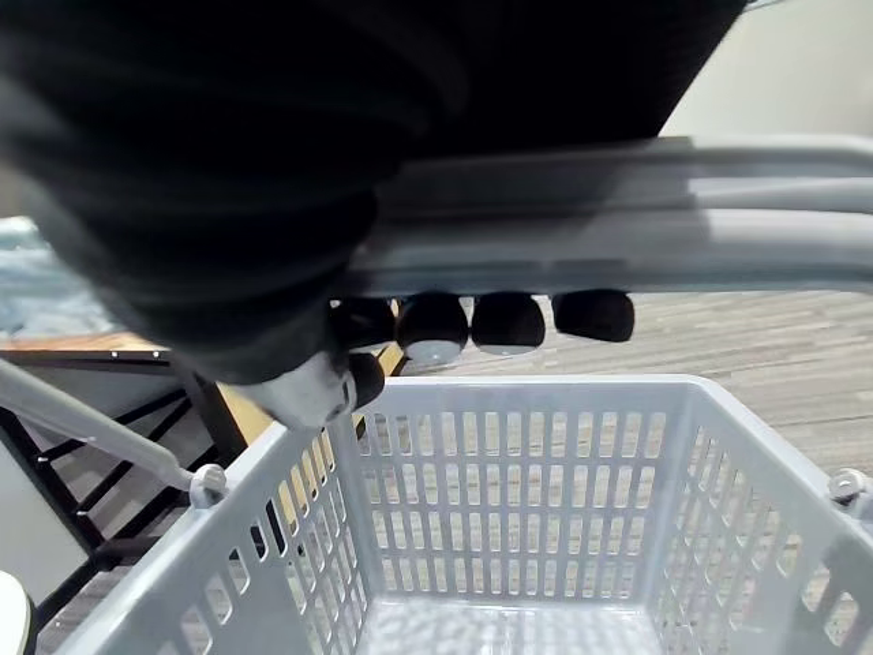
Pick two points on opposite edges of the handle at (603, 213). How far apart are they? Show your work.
Physical size ≈ 2.3 cm
Edge pixels: (602, 149), (605, 288)
Size in pixels = √((605 - 602)² + (288 - 149)²) = 139 px
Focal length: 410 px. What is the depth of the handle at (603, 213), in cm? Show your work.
Distance from the camera = focal length × physical size / size in pixels = 410 × 2.3 / 139 = 6.8 cm
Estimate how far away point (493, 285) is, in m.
0.080
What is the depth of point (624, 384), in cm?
27.2
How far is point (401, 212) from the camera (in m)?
0.077
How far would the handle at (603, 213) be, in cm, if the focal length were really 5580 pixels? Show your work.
Distance from the camera = focal length × physical size / size in pixels = 5580 × 2.3 / 139 = 92.3 cm
